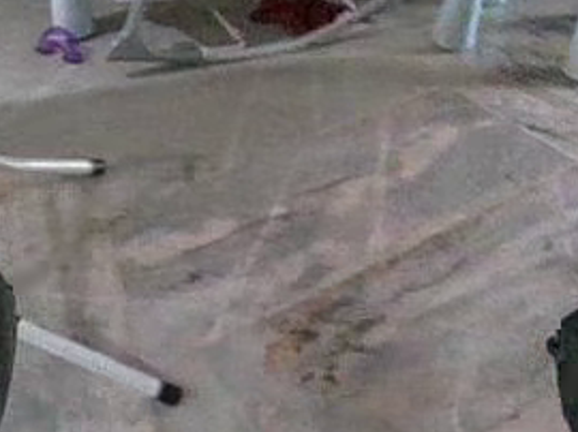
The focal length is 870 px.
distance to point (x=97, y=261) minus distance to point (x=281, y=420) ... 19.0 cm
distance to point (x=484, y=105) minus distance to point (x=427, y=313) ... 39.5 cm
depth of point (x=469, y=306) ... 116.0 cm
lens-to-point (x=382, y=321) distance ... 112.6 cm
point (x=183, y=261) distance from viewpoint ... 119.4 cm
